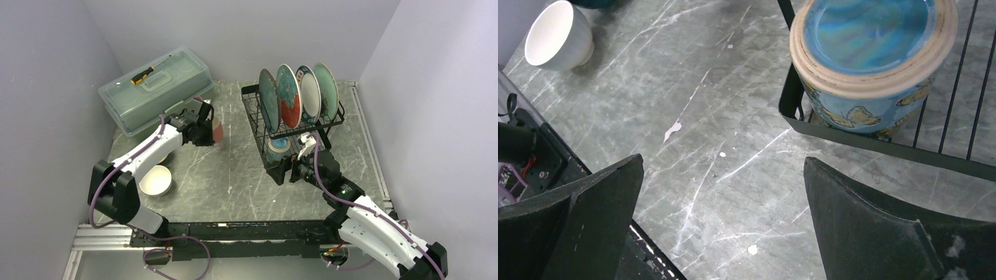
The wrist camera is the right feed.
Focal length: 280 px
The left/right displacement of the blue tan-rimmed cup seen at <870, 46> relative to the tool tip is 8 cm right.
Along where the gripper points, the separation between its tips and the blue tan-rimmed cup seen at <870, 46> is 4 cm.
